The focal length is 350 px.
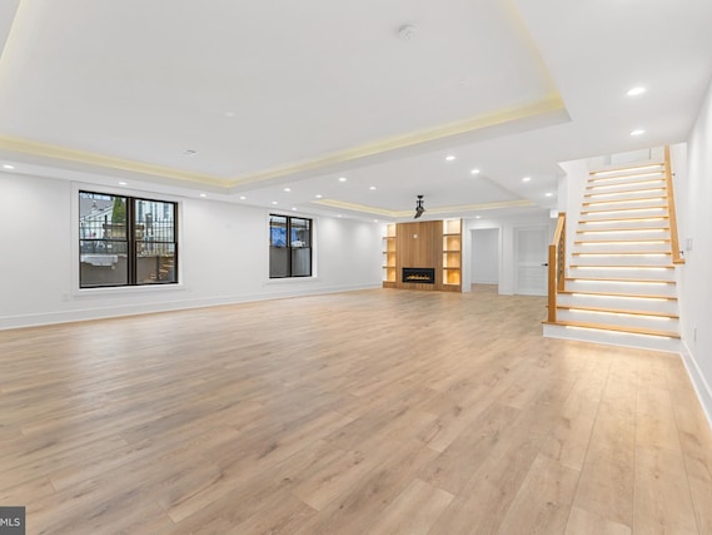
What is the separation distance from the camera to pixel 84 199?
21.1 ft

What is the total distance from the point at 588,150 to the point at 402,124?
2.39 m

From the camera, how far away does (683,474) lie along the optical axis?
1.88 metres

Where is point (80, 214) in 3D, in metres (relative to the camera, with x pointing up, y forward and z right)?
(0.98, 6.30, -5.15)

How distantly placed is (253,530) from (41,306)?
21.7ft

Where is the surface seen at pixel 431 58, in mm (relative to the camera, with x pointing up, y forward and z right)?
(1678, 2854, 594)

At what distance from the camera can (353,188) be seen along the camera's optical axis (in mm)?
7322

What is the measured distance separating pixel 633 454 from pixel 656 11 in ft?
8.19

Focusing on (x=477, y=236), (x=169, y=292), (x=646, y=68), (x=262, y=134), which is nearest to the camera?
(x=646, y=68)

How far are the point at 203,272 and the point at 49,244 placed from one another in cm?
291

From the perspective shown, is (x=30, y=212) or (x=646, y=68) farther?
(x=30, y=212)

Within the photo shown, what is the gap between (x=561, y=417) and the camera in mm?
2489

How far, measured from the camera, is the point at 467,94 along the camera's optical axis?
3529 millimetres

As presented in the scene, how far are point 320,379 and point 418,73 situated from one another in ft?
9.34

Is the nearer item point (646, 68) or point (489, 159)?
point (646, 68)

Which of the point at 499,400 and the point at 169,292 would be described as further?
the point at 169,292

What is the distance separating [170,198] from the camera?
7.46 meters

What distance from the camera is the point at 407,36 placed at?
2545mm

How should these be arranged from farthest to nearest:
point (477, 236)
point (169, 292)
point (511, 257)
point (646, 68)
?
point (477, 236), point (511, 257), point (169, 292), point (646, 68)

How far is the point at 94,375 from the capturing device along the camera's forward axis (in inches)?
127

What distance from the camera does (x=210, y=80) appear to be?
10.3ft

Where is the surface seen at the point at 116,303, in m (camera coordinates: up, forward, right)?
(-0.72, 6.71, -4.73)

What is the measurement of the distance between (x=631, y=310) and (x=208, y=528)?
5501 millimetres
